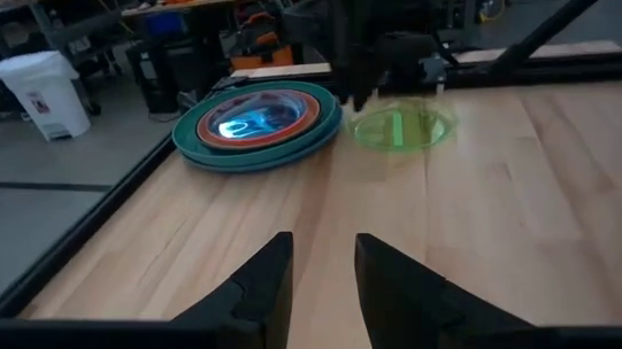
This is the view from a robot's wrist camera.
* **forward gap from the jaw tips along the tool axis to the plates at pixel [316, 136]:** 16.0in
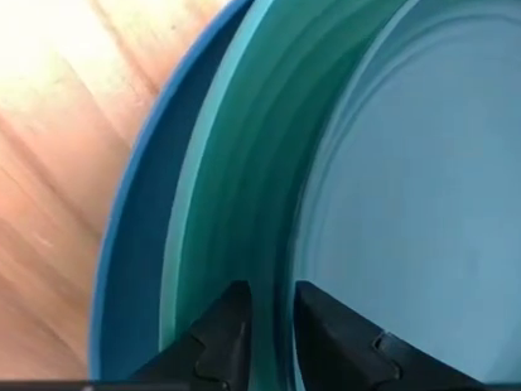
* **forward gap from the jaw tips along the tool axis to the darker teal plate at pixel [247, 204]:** 0.5in
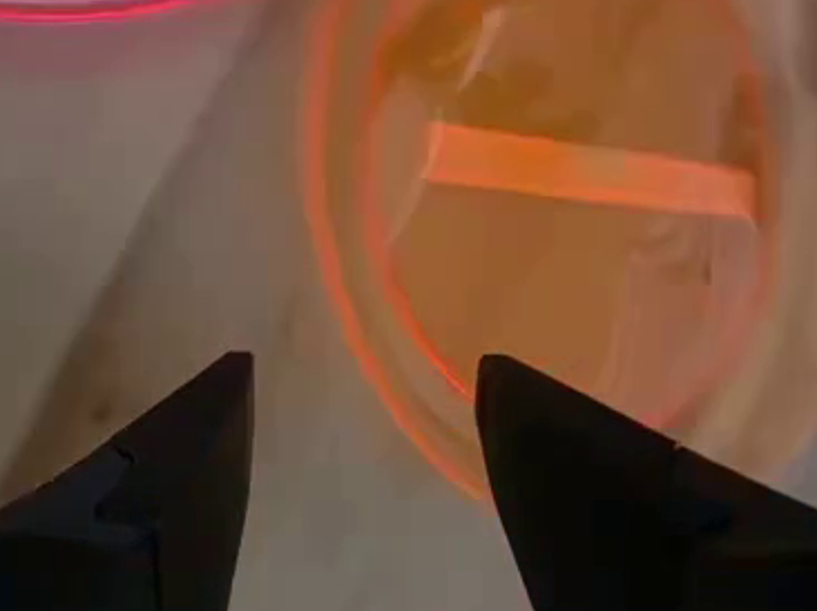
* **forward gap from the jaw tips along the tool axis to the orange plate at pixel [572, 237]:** 2.1in
